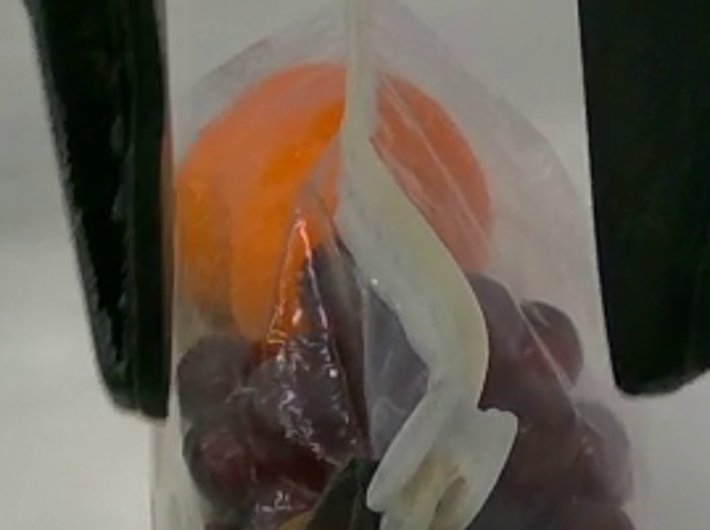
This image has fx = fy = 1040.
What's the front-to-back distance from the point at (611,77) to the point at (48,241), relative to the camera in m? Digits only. 0.387
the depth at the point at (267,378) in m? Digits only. 0.176
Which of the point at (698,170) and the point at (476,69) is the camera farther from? point at (476,69)
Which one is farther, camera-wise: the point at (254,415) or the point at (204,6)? point at (204,6)
